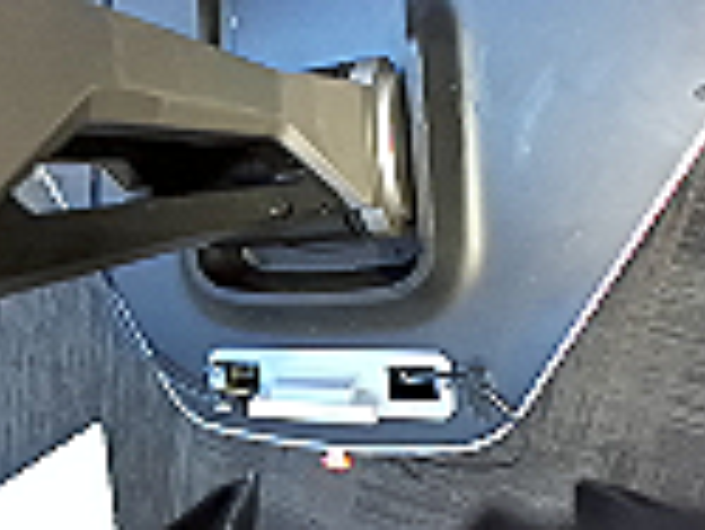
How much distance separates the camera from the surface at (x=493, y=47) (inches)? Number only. 15
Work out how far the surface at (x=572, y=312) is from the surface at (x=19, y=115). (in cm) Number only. 36
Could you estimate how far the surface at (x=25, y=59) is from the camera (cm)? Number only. 11
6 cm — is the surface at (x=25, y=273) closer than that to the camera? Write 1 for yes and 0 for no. 0
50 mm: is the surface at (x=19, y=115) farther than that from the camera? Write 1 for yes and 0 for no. 1
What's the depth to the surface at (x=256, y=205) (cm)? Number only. 23
